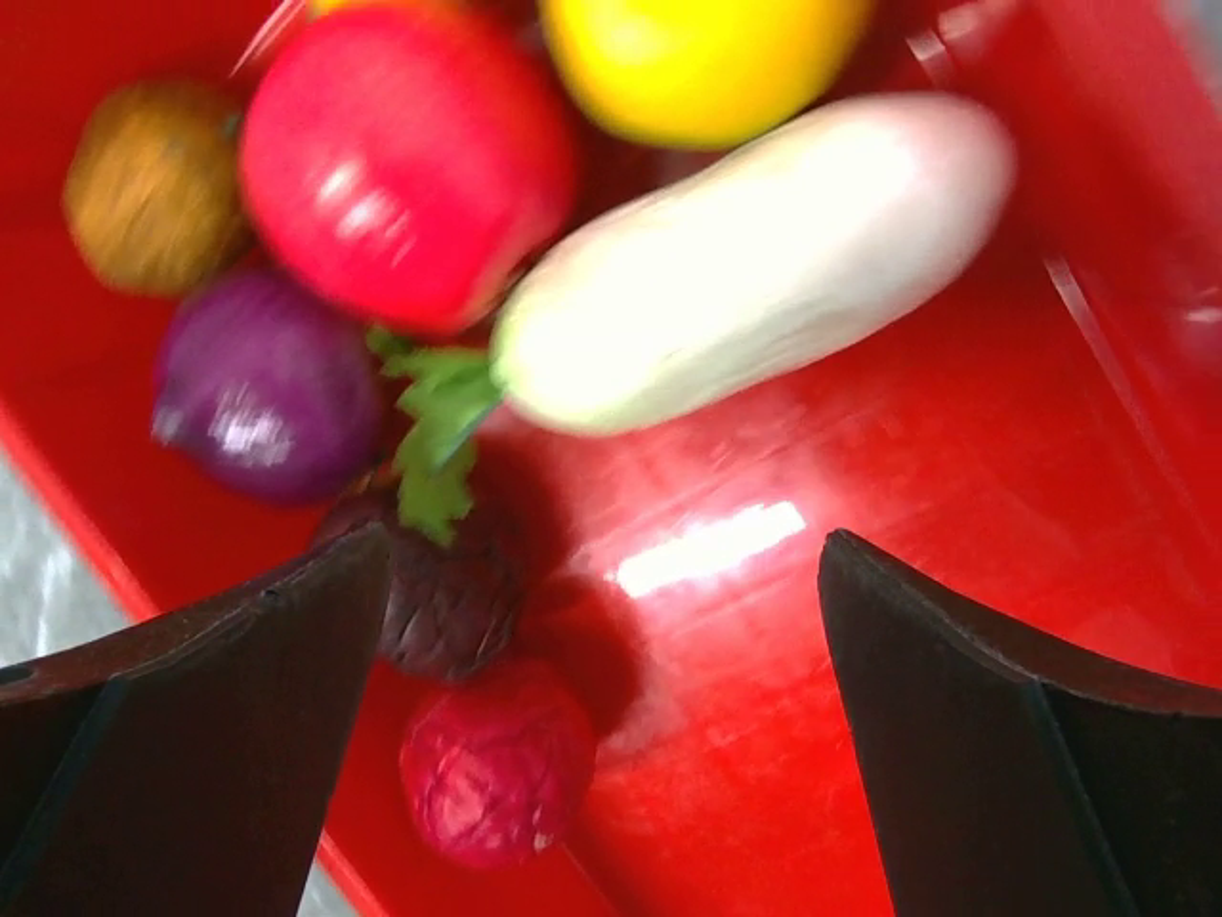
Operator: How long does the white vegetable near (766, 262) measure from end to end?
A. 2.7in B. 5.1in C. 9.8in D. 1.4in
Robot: B.
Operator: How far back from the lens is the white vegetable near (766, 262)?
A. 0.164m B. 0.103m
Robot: A.
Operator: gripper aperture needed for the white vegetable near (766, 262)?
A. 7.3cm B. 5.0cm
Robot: B.
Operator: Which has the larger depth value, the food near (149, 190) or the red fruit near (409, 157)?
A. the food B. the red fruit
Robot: A.
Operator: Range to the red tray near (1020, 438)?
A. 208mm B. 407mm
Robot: A.
